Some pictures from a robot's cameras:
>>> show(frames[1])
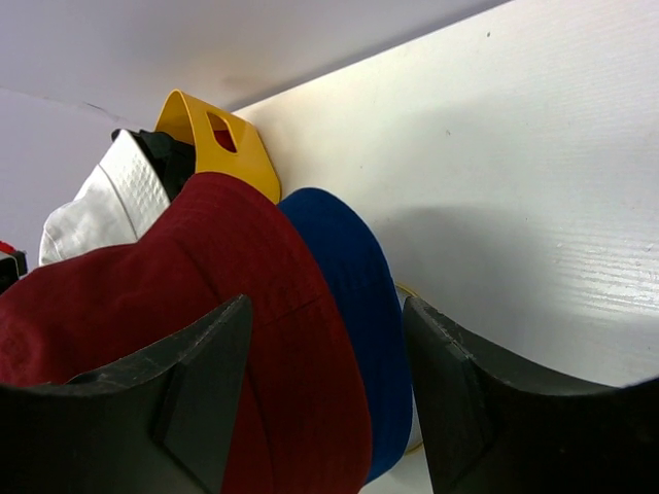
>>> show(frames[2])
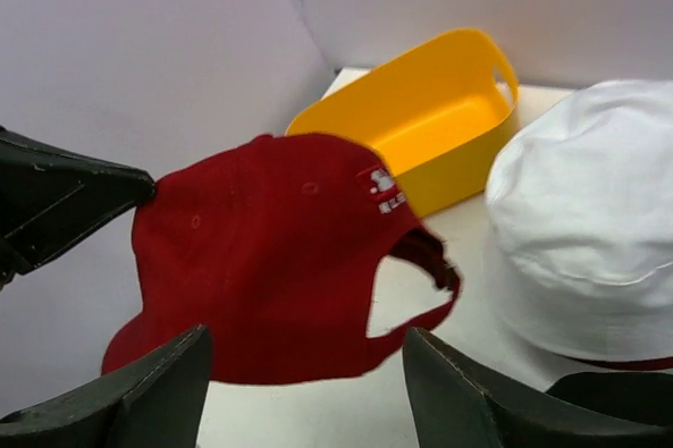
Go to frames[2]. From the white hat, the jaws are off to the left as seen in the photo.
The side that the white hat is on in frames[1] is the left.
